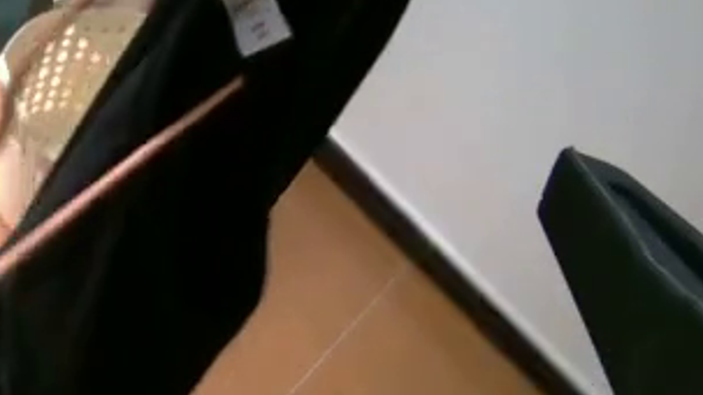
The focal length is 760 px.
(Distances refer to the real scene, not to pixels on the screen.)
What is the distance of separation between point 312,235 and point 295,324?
0.251 m

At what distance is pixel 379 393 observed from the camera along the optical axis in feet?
5.248

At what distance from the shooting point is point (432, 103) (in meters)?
1.695

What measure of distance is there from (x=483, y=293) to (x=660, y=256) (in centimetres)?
170.5

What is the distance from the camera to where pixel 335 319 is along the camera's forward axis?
166.2 cm

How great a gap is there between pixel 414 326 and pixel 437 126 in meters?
0.452

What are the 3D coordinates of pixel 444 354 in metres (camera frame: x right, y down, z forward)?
(0.201, 0.351, 1.750)

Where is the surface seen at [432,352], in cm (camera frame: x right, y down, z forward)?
(17.4, 34.4, 173.6)

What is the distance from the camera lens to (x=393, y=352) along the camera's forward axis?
168.1 cm

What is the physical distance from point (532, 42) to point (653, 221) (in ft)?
4.665

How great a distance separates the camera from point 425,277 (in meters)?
1.871

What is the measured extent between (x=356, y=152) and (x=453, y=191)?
0.874ft

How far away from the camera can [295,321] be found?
1603 millimetres

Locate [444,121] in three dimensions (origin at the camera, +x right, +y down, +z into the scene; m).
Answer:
(0.193, -0.164, 1.697)

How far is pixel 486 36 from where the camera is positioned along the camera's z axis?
61.34 inches

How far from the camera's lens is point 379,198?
1.875m

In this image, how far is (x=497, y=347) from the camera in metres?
1.842

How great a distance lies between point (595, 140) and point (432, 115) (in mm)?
349
